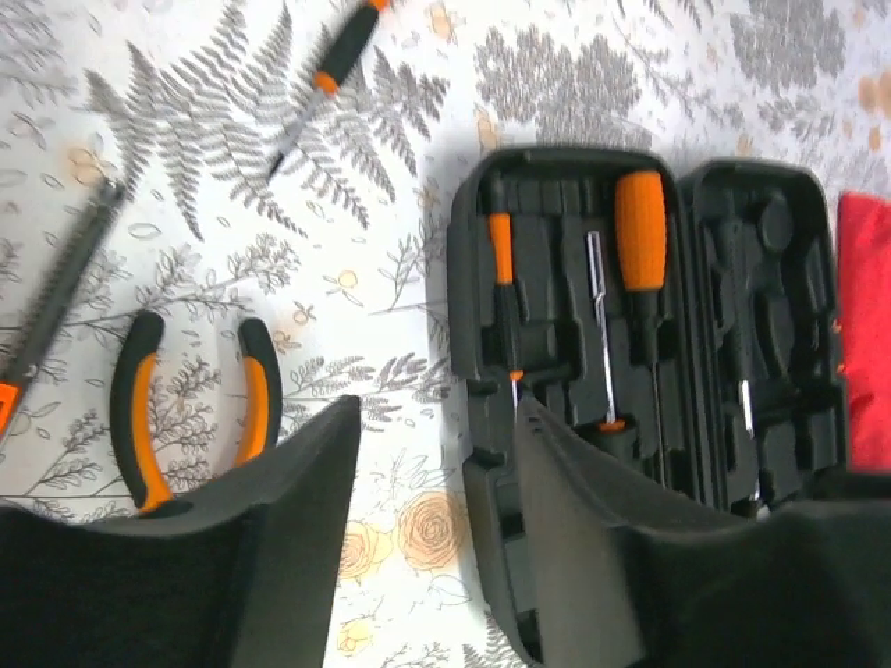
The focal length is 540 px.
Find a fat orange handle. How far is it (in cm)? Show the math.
Pixel: (642, 228)
Endpoints: (641, 171), (641, 291)
Apparent span = 291 - 171 = 120 px
Real span ≈ 6.4 cm
Distance from the camera = focal length × real span / apparent span = 540 × 6.4 / 120 = 28.8 cm
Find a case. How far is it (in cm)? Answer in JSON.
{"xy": [749, 267], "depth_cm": 35.0}
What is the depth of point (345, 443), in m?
0.138
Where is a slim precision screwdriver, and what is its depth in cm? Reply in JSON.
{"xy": [341, 56], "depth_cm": 23.6}
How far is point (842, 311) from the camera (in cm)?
42.4
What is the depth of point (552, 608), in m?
0.111
